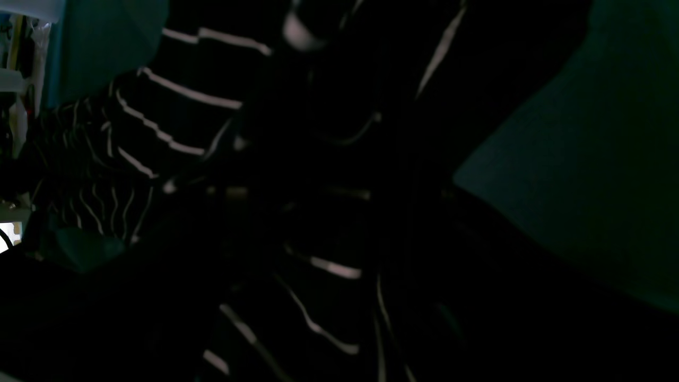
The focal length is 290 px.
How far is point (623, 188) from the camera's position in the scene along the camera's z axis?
8.0cm

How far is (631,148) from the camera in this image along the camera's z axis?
0.080m

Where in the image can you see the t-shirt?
(185, 106)

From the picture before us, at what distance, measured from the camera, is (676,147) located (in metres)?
0.075

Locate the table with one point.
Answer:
[583,158]
